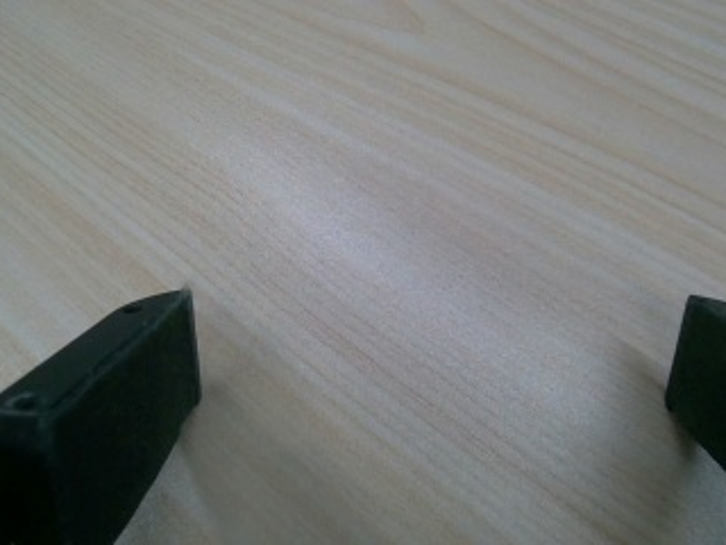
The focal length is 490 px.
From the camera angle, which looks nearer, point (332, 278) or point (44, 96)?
point (332, 278)

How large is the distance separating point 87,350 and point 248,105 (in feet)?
0.298

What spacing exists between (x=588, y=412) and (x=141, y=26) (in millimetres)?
162

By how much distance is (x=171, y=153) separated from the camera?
0.129 meters

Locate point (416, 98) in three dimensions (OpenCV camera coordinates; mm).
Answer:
(15, -48, 134)

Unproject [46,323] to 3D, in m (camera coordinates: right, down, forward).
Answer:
(-0.068, 0.011, 0.108)

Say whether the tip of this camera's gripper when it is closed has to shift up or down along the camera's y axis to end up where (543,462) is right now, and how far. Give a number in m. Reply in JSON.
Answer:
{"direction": "down", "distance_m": 0.029}

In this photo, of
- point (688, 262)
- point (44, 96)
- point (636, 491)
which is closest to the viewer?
point (636, 491)

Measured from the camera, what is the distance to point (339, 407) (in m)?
0.098

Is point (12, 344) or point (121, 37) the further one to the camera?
point (121, 37)

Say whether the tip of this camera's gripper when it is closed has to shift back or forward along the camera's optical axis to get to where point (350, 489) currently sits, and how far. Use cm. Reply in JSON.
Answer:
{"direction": "back", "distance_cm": 2.1}

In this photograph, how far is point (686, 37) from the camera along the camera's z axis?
0.468ft

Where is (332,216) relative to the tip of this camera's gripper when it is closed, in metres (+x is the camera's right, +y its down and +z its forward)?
(-0.021, -0.020, 0.006)

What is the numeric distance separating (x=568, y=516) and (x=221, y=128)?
4.71 inches

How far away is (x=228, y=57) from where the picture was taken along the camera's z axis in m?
0.144

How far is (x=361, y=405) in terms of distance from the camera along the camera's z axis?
0.098 metres

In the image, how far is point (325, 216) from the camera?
0.387 feet

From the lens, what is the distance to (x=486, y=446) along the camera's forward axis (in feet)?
0.305

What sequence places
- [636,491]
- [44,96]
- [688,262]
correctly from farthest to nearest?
[44,96] → [688,262] → [636,491]

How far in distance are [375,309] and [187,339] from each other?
0.134ft

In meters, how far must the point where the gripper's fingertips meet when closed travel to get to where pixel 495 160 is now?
0.042

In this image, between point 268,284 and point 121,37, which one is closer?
point 268,284

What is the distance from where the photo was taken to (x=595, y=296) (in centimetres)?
10.6

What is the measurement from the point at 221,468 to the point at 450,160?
0.286 ft

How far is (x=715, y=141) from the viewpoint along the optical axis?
0.124 m

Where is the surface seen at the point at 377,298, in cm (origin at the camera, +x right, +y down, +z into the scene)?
(0.3, 0.6, 10.8)

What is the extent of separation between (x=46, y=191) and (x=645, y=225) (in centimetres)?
14.5
